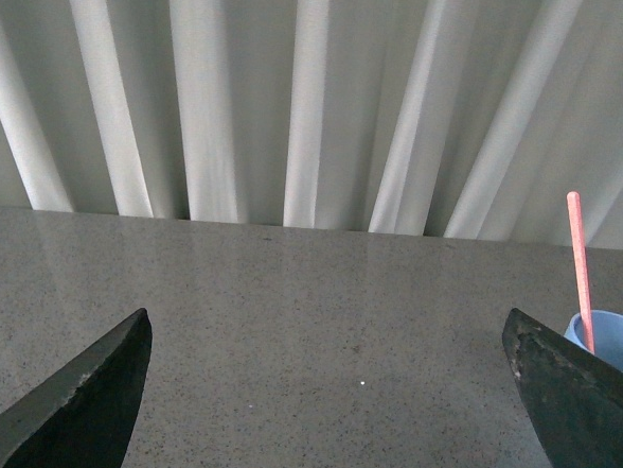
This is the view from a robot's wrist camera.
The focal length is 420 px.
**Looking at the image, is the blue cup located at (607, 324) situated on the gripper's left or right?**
right

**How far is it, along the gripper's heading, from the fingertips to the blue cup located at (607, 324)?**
8.1 inches

